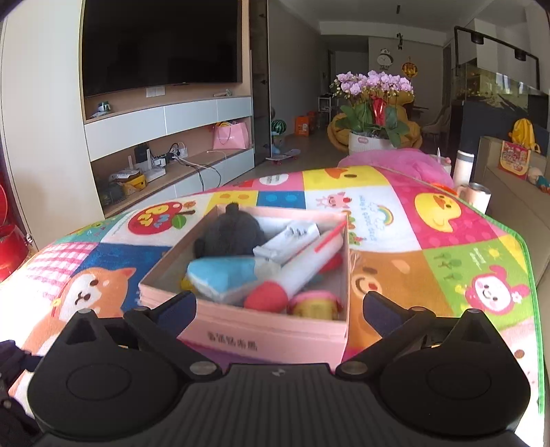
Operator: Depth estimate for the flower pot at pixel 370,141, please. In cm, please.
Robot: 109.7cm
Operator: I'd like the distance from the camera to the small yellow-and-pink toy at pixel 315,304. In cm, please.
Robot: 21.6cm
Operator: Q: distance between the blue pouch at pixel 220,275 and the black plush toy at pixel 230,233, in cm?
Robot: 9.1cm
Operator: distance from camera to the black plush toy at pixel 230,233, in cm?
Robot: 31.2cm
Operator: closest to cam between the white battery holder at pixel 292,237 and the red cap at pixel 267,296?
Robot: the red cap
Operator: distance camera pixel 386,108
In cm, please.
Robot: 104.0cm
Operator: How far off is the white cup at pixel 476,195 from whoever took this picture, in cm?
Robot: 59.6cm
